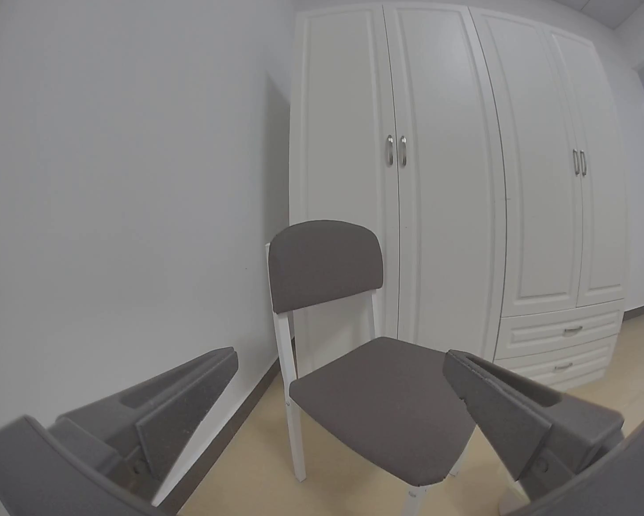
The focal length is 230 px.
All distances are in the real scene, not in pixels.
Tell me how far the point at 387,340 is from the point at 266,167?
0.94 metres

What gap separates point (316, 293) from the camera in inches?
21.27

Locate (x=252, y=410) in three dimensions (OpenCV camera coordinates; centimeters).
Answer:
(-31.7, 68.1, 90.9)

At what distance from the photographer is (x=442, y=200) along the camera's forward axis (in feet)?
2.32

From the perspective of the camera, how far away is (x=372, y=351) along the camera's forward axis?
624 millimetres

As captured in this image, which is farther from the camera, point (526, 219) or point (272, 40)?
point (272, 40)

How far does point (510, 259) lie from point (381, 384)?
647mm

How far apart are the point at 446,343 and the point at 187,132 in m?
1.12

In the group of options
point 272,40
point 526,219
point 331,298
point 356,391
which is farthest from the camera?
point 272,40

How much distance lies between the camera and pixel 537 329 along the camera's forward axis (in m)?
0.67

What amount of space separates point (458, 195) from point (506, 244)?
0.26 m

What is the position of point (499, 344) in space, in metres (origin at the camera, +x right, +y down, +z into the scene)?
(0.682, 0.354, 0.716)

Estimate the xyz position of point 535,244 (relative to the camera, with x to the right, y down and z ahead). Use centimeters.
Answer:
(79.1, -3.4, 63.9)

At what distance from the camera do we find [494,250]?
26.89 inches

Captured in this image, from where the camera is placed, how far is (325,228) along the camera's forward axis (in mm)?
574

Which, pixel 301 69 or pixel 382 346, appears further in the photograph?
pixel 301 69

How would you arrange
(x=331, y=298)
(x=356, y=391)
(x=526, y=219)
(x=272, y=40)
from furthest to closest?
(x=272, y=40) → (x=526, y=219) → (x=331, y=298) → (x=356, y=391)

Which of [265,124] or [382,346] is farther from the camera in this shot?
[265,124]

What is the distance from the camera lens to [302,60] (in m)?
0.74

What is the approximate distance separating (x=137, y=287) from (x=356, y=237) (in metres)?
0.58

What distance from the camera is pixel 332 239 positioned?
58.6 centimetres

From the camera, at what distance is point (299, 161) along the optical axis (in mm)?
801

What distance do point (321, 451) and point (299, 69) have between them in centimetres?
146.3
